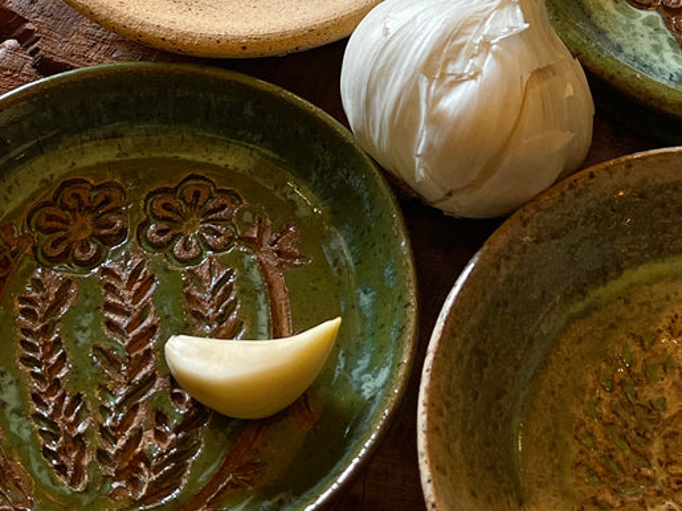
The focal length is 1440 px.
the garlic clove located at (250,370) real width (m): 0.016
